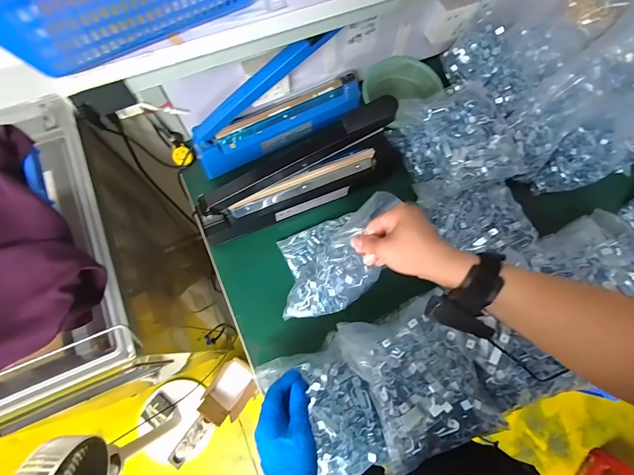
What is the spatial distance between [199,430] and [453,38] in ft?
4.92

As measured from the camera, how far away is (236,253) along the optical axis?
767 millimetres

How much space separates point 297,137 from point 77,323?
55.9cm

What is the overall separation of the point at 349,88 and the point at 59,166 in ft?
2.00

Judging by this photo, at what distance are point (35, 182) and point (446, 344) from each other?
62.3cm

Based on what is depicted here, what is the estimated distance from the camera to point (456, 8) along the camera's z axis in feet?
2.38

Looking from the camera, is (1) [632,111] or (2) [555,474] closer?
(1) [632,111]

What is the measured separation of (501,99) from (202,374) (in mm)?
1351

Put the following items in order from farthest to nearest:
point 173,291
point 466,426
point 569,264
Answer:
point 173,291 > point 569,264 > point 466,426

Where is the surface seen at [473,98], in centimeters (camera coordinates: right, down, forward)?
(29.4, -26.2, 61.6)

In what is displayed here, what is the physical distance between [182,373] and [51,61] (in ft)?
4.32

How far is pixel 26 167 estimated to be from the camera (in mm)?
449

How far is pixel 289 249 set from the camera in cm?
69.7

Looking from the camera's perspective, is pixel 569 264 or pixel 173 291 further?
pixel 173 291

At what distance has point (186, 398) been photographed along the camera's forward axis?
4.208ft

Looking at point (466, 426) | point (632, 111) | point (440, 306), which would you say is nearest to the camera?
point (440, 306)

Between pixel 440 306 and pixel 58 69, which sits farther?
pixel 440 306

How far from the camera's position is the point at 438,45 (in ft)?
2.62

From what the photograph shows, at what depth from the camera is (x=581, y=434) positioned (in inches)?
51.85

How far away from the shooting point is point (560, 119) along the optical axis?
68.9cm

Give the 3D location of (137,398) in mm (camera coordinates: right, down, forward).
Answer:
(-696, 624, 1267)

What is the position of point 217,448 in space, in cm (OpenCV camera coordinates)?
(-37.1, 78.9, 122.3)

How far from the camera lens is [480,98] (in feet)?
2.03
